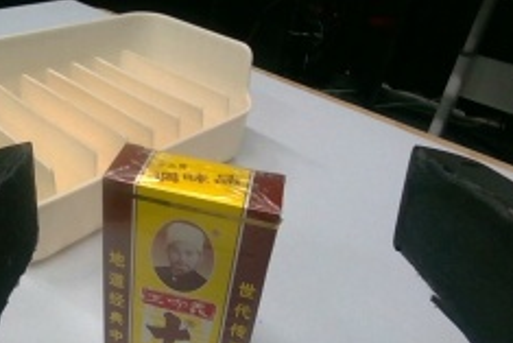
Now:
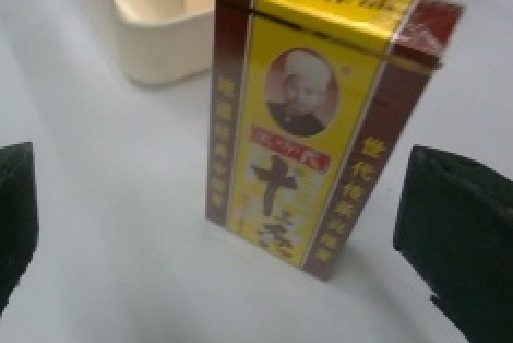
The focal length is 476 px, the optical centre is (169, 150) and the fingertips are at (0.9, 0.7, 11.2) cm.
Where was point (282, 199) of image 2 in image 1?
out of view
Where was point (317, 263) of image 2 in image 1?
out of view
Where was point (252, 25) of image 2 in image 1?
[135, 206]
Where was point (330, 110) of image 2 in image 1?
[209, 265]
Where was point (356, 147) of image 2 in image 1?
[234, 292]
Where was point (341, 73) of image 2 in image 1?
[212, 235]
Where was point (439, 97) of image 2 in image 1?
[281, 240]
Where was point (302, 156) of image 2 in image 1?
[191, 308]
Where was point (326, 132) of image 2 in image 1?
[208, 284]
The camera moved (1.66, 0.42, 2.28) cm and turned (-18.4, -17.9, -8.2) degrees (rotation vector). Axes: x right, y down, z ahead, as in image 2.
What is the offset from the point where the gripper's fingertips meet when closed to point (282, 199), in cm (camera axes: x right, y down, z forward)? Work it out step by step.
Match in image 1: out of view, so can't triangulate
Depth ~ 17.8 cm
Right of the camera = (x - centre x) * depth / focal length = (282 - 169) * 17.8 / 476 = 4.2 cm
Down from the camera = (y - centre y) * depth / focal length = (199 - 150) * 17.8 / 476 = 1.8 cm
Offset = (right, down, depth) - fingertips = (4.2, 1.8, 17.8) - (0.9, 0.7, 11.2) = (3.3, 1.1, 6.6) cm
If I closed now, would that point be between the fingertips? no
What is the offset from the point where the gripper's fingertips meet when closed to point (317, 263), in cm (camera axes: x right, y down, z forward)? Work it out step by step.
Match in image 1: out of view, so can't triangulate
Depth ~ 19.5 cm
Right of the camera = (x - centre x) * depth / focal length = (317 - 169) * 19.5 / 476 = 6.1 cm
Down from the camera = (y - centre y) * depth / focal length = (263 - 150) * 19.5 / 476 = 4.6 cm
Offset = (right, down, depth) - fingertips = (6.1, 4.6, 19.5) - (0.9, 0.7, 11.2) = (5.2, 3.9, 8.3) cm
If I closed now, would that point be between the fingertips? no
